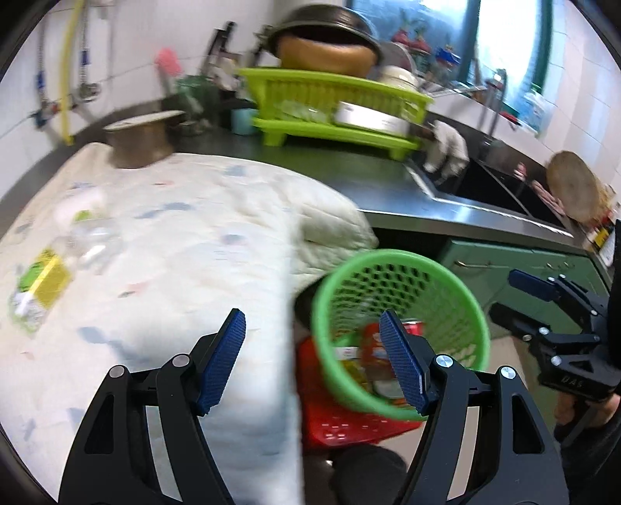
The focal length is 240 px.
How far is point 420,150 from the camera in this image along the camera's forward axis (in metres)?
0.490

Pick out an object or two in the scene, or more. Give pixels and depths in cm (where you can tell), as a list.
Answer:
- green mesh basket [446,317]
- clear plastic bottle [93,237]
- yellow-green labelled packet [39,288]
- red perforated crate [349,424]: 38.8 cm
- white quilted cloth [186,241]: 25.0 cm

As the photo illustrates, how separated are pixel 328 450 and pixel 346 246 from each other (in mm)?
445

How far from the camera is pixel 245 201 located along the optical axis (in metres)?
0.305

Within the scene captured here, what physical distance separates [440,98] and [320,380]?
3.149 feet

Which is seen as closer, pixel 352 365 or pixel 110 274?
pixel 110 274

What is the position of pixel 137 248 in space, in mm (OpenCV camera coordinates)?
(-212, -4, 233)

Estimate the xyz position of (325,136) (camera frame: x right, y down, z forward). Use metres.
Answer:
(0.029, -0.253, 0.487)

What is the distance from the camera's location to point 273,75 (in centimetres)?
36.4

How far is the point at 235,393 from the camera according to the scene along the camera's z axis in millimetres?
150

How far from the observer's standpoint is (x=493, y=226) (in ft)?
1.285

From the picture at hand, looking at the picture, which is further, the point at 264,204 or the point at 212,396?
the point at 264,204

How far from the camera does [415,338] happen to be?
3.48 inches

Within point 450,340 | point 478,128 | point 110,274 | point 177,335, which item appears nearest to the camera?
point 177,335

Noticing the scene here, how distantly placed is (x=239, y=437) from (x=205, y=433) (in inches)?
1.00

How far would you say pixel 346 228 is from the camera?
36.5 centimetres

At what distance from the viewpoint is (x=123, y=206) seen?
286 mm

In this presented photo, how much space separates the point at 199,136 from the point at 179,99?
0.128 metres
